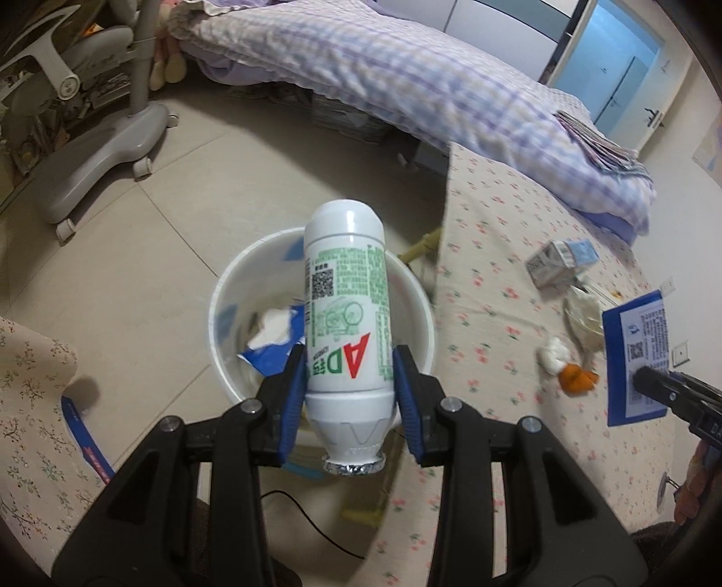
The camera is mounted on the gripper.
What's the actual width across the white bottle at (349, 396)?
3.2cm.
the white bin at (264, 278) or the white bottle at (349, 396) nearer to camera
The white bottle.
